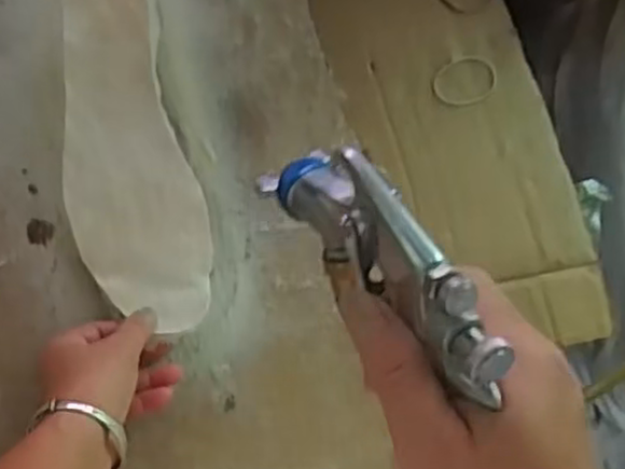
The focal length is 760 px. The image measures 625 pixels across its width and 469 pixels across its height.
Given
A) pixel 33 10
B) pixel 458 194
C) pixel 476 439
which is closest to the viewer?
pixel 476 439

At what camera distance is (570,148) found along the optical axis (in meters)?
0.805

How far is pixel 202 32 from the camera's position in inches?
23.53

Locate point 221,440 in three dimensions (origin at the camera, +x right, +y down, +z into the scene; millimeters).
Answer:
(-65, 146, 530)

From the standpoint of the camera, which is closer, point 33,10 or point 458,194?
point 33,10

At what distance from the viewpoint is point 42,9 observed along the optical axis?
1.846ft

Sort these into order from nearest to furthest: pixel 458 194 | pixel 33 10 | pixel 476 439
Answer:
pixel 476 439, pixel 33 10, pixel 458 194

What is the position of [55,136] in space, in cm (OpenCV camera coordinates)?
(-19.1, -7.4, 54.7)

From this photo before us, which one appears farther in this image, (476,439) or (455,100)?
(455,100)

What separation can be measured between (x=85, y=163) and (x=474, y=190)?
0.307 m

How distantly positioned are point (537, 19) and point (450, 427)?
71.7 cm

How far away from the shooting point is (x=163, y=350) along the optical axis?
0.519m

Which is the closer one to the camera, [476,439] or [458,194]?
[476,439]

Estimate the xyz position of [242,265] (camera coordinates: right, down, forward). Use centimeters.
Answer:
(-5.3, 2.3, 56.3)

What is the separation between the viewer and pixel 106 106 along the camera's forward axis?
0.545 metres

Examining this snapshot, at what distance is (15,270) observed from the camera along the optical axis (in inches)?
20.25

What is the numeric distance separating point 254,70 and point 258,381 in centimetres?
23.7

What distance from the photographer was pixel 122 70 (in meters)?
0.554

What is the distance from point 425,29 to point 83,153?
0.311 metres

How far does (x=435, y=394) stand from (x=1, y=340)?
0.345 metres

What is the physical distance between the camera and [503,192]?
2.149ft

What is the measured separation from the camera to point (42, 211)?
53.0 cm

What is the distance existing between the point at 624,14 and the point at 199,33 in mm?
405
